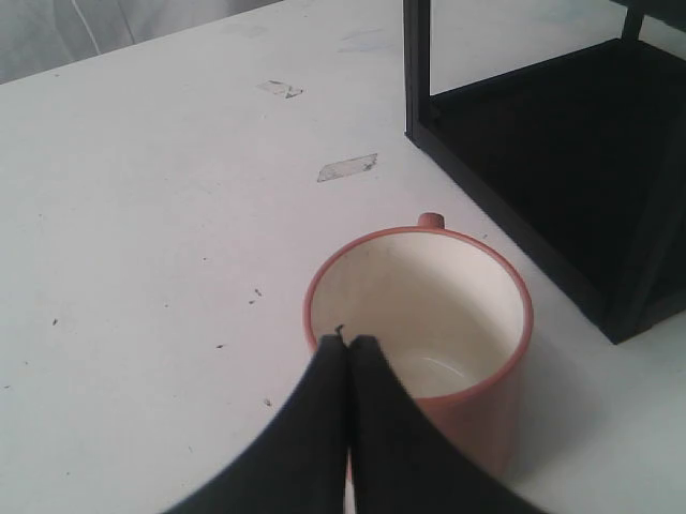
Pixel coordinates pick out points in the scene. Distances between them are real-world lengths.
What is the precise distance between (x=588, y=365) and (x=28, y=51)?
75.1cm

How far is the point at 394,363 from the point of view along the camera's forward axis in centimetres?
26.7

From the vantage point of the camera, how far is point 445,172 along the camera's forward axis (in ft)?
1.291

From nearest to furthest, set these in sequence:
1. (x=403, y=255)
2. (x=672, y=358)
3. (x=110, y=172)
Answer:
(x=403, y=255) → (x=672, y=358) → (x=110, y=172)

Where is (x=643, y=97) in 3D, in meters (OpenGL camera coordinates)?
(0.236, 0.106, -0.417)

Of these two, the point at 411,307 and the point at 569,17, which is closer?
the point at 411,307

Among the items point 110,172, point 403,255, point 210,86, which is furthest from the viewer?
point 210,86

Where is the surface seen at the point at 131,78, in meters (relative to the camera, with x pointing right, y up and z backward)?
(-0.235, 0.174, -0.596)

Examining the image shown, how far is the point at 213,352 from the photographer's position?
0.291 metres

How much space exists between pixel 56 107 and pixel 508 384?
0.555m

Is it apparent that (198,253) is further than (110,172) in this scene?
No

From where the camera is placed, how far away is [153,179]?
0.434 m

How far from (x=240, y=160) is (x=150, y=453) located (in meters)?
0.252

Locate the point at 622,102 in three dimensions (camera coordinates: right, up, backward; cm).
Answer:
(21.8, 10.2, -41.4)

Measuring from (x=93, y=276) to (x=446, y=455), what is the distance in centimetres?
33.2

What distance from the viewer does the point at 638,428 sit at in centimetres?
23.3

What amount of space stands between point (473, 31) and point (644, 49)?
18.7cm

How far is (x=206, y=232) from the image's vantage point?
37.2cm

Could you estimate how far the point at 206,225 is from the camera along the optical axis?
379mm

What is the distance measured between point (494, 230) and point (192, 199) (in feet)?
0.734

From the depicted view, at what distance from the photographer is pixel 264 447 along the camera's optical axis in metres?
0.074

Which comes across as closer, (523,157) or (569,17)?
(523,157)

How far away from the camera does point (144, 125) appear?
50.6cm
